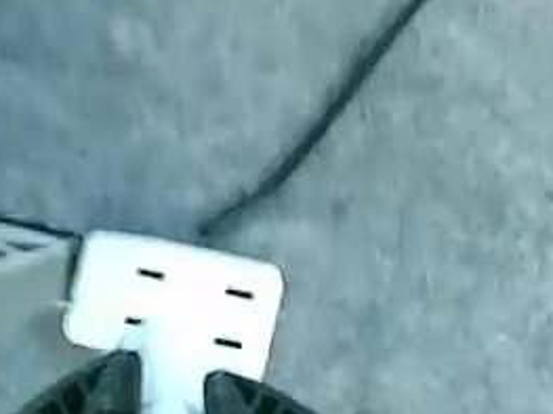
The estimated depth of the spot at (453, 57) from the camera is 0.274 meters.
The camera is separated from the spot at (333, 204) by 0.263 meters.
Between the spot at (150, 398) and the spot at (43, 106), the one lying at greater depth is the spot at (43, 106).
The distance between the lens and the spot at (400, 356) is 0.256 meters.
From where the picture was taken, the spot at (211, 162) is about 0.263 meters away.
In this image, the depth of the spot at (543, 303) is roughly 0.261 meters.
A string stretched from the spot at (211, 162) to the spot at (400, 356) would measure 0.073 meters.
